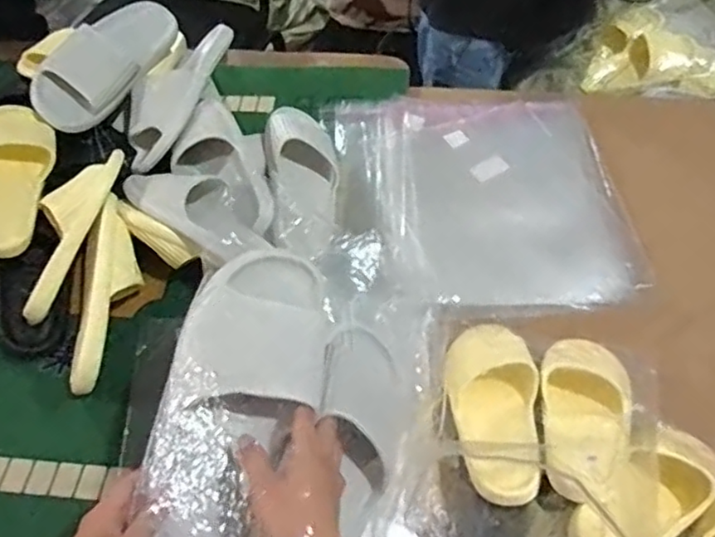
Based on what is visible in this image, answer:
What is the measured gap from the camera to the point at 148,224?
809mm

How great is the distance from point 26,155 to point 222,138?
0.255m

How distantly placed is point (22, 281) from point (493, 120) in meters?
0.730

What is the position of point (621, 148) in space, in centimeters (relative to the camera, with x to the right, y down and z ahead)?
(45.2, -20.6, 107.2)

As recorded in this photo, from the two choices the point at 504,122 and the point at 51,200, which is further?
the point at 504,122

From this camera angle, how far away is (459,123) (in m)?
1.002

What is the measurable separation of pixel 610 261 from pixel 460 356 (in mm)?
262

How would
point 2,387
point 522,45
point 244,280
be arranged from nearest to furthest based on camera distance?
point 244,280 → point 2,387 → point 522,45

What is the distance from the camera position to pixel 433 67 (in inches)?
45.56

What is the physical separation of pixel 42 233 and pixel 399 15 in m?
1.018

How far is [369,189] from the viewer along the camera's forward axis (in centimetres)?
91.8

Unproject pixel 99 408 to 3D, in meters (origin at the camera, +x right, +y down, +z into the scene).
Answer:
(-0.316, 0.172, 0.767)

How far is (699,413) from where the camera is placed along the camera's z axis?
2.905 feet

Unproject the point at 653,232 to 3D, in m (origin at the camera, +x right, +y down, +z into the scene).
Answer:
(0.490, -0.059, 1.037)

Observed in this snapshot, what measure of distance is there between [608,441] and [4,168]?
0.798 metres

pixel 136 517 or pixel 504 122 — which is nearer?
pixel 136 517

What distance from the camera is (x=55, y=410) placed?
2.505 feet

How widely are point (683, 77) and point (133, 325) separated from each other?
1033mm

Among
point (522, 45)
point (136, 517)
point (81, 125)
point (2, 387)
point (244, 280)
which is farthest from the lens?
point (522, 45)

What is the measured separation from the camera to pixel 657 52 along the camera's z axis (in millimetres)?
1143

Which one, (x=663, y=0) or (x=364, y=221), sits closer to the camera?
(x=364, y=221)

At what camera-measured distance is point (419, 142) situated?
0.969 metres

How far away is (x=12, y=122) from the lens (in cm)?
83.0
